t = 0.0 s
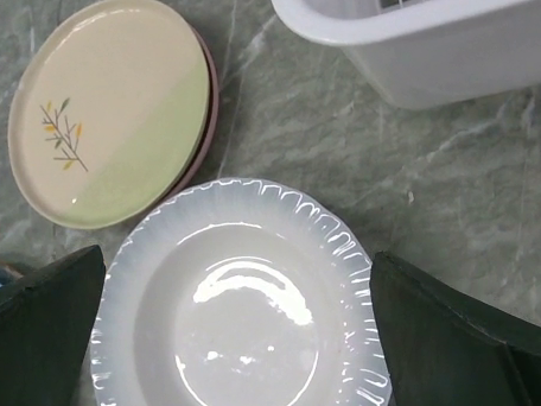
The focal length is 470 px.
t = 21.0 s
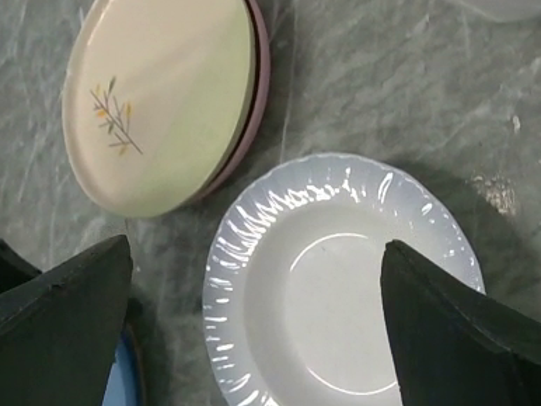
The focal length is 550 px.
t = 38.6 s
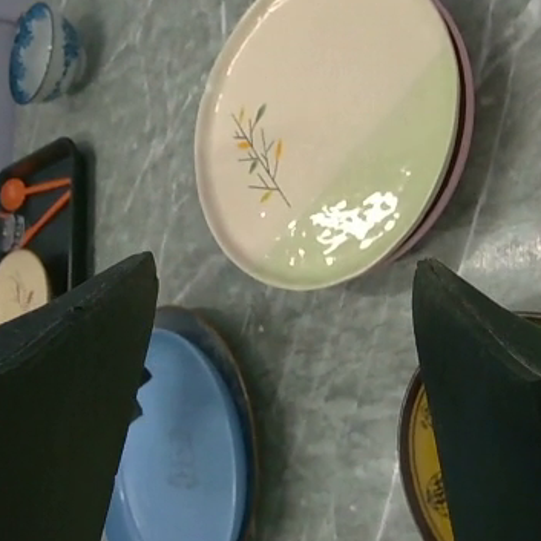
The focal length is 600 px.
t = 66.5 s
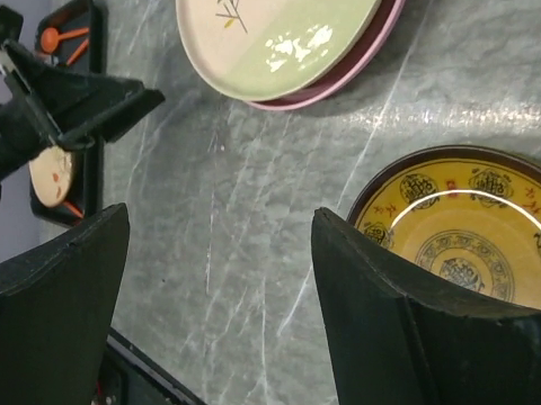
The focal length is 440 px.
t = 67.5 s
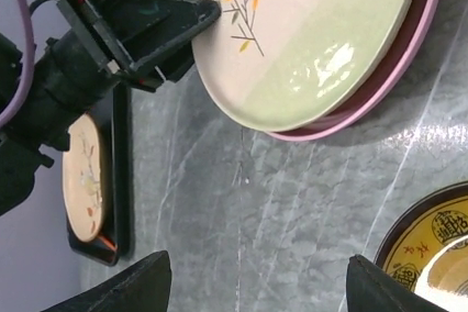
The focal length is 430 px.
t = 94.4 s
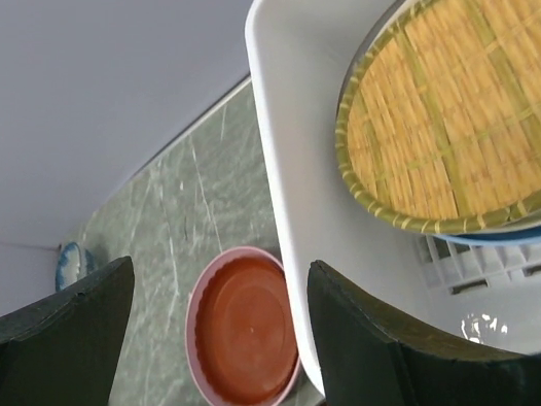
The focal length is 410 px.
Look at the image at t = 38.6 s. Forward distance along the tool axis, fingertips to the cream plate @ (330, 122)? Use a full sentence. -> The approach depth from the fingertips to the cream plate @ (330, 122) is about 0.192 m.
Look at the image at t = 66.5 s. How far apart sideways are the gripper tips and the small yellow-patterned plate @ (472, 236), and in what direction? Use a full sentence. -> To be in line with the small yellow-patterned plate @ (472, 236), the fingertips should slide 0.139 m right.
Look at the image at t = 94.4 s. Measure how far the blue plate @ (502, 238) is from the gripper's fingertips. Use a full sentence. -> The Euclidean distance from the gripper fingertips to the blue plate @ (502, 238) is 0.182 m.
